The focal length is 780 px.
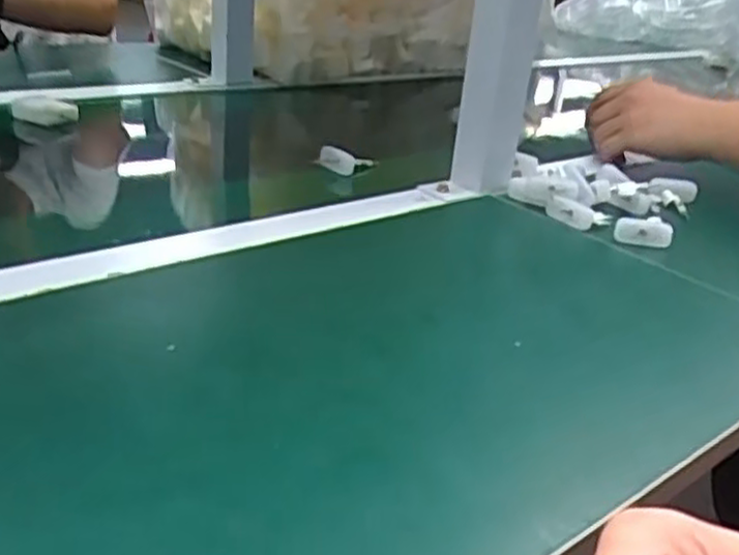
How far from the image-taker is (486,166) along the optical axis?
0.783m

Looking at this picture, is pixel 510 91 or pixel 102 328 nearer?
pixel 102 328

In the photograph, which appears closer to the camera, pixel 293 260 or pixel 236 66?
pixel 293 260

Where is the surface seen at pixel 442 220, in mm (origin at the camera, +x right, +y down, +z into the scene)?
(59, -46, 622)

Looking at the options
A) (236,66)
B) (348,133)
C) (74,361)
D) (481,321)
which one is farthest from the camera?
(348,133)

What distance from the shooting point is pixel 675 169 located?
0.723 meters

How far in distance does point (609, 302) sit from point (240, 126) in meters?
0.625

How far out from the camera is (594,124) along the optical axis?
0.765 metres

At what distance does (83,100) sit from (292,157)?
13.62 inches

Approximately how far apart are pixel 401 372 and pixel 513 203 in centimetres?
28.4

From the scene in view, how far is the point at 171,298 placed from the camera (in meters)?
0.442

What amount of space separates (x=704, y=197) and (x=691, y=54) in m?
0.912

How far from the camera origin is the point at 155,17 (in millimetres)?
1131

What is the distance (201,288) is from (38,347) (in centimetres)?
10.1

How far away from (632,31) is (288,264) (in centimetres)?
128.9

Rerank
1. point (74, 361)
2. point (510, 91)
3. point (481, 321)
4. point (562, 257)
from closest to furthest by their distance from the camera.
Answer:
1. point (74, 361)
2. point (481, 321)
3. point (562, 257)
4. point (510, 91)

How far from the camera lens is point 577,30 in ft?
5.239

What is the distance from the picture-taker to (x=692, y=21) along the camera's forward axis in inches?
60.01

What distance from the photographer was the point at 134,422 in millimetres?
354

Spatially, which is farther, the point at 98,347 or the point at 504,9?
the point at 504,9

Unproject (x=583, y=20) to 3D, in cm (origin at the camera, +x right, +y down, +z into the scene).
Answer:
(43.9, -52.8, 159.3)

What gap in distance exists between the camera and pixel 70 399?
0.357 m

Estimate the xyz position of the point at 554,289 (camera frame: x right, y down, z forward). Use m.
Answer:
(0.124, 0.008, 0.521)
